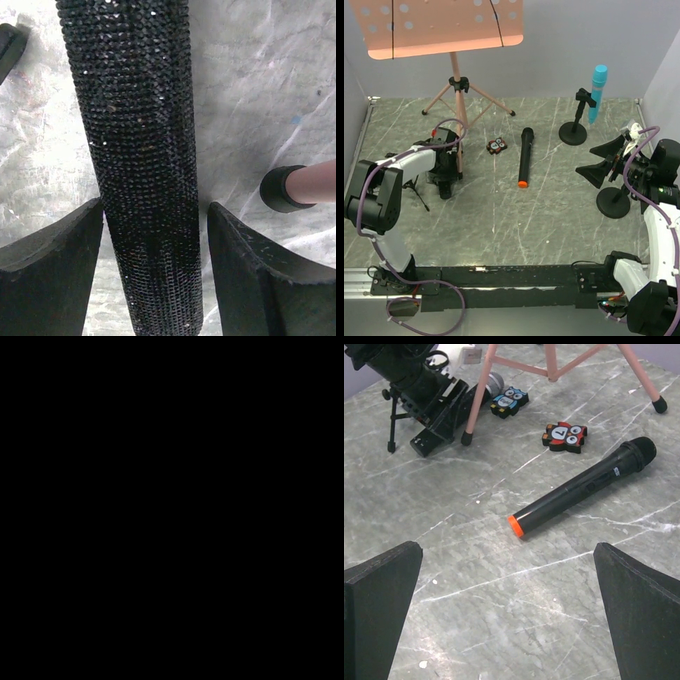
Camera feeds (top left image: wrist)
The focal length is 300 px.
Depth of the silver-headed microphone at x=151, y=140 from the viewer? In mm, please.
It's about 103mm away.
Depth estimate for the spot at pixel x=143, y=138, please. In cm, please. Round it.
Somewhere near 10cm.
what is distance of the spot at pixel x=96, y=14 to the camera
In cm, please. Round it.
The camera is 8cm from the spot at pixel x=96, y=14.
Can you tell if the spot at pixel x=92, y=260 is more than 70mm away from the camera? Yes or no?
yes
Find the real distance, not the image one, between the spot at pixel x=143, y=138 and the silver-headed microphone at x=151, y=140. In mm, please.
It comes to 3mm.
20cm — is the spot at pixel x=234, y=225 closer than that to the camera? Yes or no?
yes
